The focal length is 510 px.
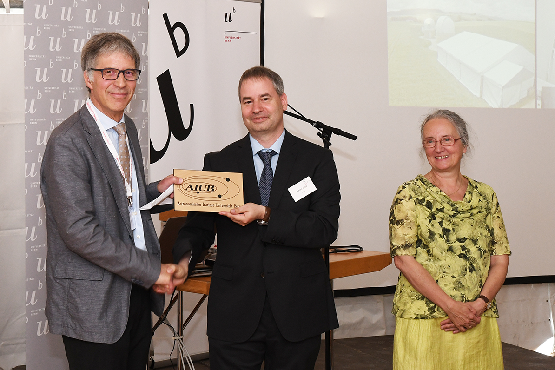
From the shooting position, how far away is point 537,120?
5.25 m

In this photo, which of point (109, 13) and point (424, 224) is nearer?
point (424, 224)

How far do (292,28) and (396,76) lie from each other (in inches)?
44.2

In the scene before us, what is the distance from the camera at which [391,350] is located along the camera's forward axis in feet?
15.1

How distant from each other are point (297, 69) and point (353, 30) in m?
0.70

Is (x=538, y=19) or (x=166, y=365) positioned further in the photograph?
(x=538, y=19)

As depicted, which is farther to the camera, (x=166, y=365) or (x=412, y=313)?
(x=166, y=365)

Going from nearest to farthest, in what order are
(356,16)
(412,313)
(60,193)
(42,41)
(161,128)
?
1. (60,193)
2. (412,313)
3. (42,41)
4. (161,128)
5. (356,16)

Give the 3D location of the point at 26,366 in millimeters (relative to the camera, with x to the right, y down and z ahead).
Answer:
(-1603, 1163, 3243)

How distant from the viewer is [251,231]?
2.03 metres

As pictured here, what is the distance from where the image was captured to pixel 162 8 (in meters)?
4.06

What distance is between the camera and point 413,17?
4.92m

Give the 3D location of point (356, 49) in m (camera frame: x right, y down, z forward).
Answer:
(0.75, -1.29, 4.83)

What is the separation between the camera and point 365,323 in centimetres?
504

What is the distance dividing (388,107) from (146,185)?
3287 millimetres

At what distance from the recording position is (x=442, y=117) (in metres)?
2.46

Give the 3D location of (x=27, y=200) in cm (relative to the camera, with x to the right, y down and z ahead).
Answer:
(-160, 10, 324)

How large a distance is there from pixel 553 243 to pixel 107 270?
4942 mm

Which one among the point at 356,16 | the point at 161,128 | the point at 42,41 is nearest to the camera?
the point at 42,41

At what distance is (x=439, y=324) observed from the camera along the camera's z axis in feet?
7.52

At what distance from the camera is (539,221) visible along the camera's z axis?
207 inches

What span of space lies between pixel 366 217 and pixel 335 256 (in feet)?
5.79

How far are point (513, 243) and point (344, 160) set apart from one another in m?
2.01
